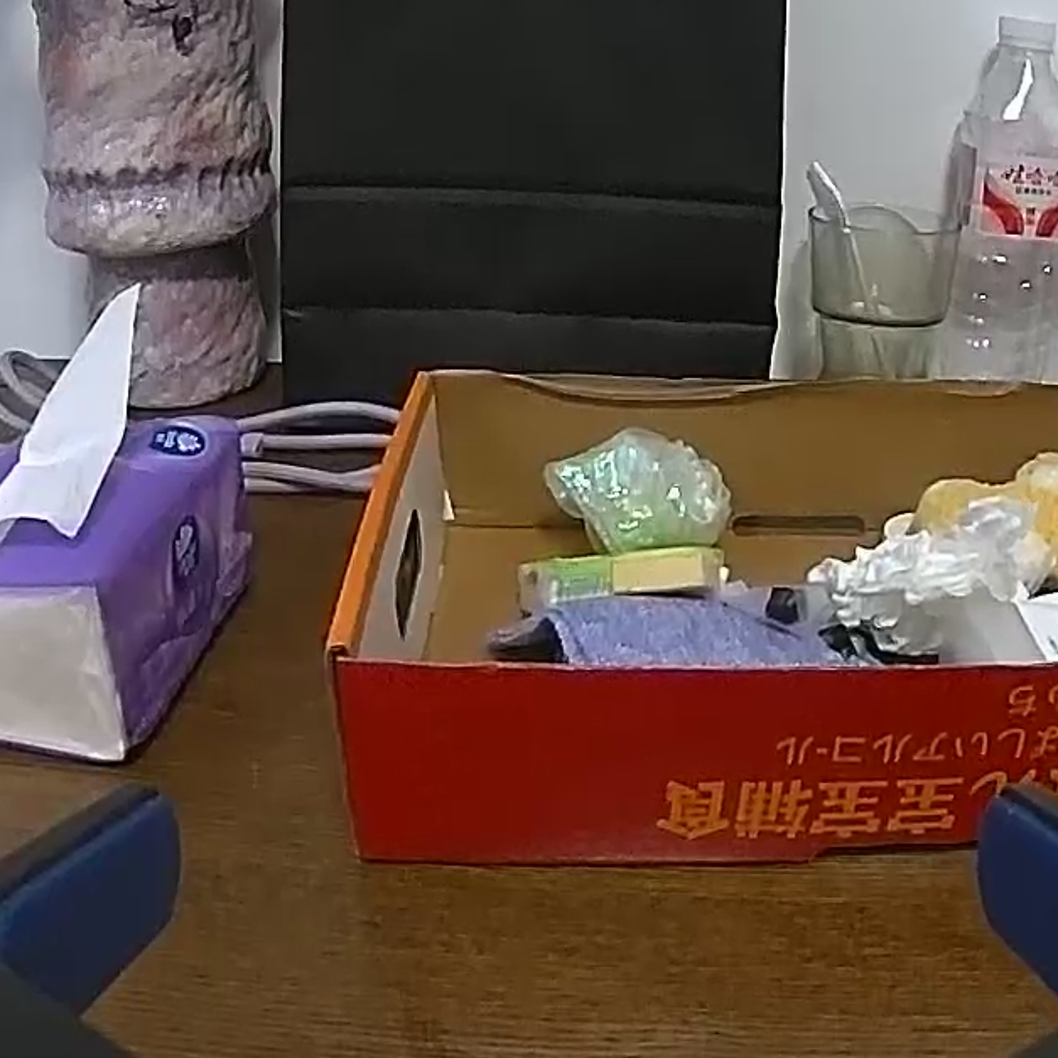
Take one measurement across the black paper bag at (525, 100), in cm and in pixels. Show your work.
Physical span ≈ 25.0 cm
Opposite edges: (282, 100), (782, 100)
Span in the image = 782 - 282 = 500 px
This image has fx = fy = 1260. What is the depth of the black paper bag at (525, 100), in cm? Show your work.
Depth = focal length × physical span / span in the image = 1260 × 25.0 / 500 = 63.0 cm
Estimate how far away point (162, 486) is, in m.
0.42
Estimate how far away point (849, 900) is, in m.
0.34
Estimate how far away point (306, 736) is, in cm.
41.4
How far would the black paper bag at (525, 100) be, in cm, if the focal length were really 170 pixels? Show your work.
Depth = focal length × physical span / span in the image = 170 × 25.0 / 500 = 8.5 cm
